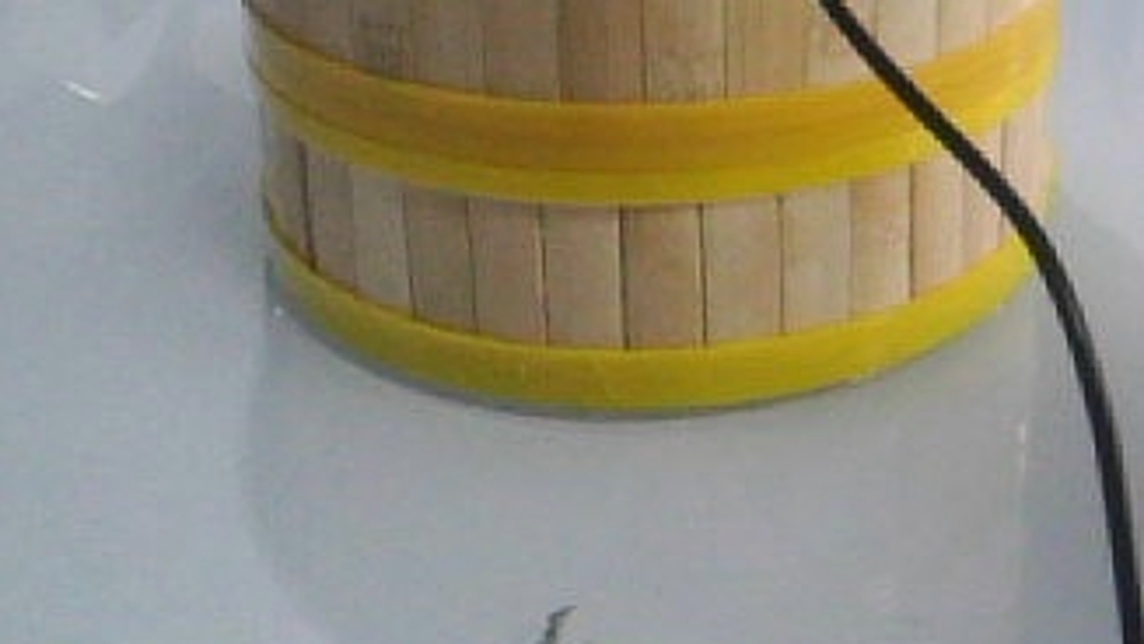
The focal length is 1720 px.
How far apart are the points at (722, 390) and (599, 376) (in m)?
0.029
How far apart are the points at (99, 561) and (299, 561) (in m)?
0.042
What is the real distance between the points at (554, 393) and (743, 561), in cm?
6.6
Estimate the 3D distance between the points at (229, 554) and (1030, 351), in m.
0.194
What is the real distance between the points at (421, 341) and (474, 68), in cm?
7.2
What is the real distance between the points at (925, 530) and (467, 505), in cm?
10.0
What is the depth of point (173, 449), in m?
0.395
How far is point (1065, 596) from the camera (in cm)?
34.8
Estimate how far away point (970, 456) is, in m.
0.390
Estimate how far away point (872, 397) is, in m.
0.411
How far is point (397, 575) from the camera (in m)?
0.356
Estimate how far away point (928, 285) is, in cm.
41.6
